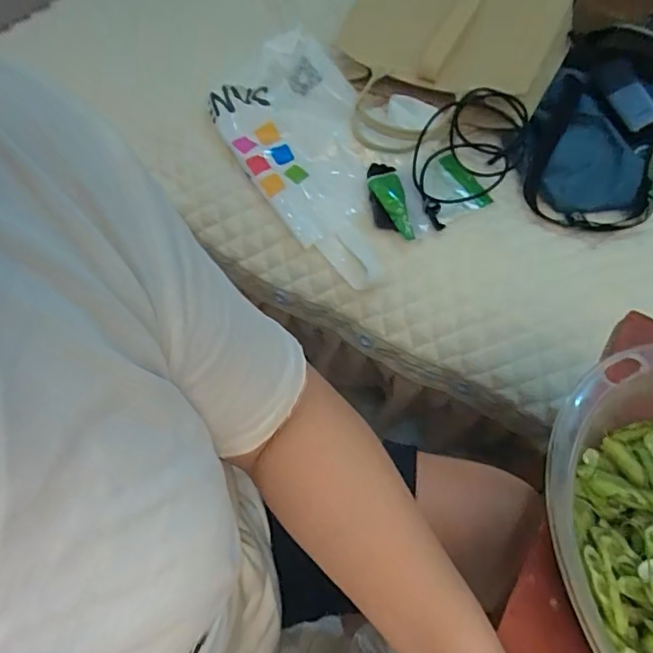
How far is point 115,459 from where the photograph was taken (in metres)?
0.213

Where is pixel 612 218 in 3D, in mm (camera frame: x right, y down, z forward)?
(423, -161, 793)

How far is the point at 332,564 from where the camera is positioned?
1.132 ft

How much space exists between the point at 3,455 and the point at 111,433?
0.128ft

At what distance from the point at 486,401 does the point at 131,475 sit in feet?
2.041

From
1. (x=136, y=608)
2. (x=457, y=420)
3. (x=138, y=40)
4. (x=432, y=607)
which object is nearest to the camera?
(x=136, y=608)

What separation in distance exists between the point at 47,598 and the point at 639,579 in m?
0.300

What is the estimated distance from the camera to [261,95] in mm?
809

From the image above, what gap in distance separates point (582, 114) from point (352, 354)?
499mm

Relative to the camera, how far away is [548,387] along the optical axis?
707 millimetres

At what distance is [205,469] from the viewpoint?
273 mm

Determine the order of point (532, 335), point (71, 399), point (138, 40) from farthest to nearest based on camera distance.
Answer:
point (138, 40) → point (532, 335) → point (71, 399)

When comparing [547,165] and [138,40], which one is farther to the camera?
[138,40]

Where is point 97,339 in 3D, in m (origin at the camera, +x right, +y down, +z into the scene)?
(-0.085, 0.005, 0.198)

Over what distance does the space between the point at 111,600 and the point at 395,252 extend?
2.022 feet

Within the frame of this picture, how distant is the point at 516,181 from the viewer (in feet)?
2.600

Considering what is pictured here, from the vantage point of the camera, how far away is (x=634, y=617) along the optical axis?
30.3cm

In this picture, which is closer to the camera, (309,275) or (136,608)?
(136,608)

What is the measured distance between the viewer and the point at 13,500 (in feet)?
0.604

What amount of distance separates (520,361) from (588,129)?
37.3cm

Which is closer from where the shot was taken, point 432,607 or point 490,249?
point 432,607

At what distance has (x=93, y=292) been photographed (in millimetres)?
197

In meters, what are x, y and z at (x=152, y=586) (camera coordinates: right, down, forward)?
(-0.074, 0.111, 0.229)
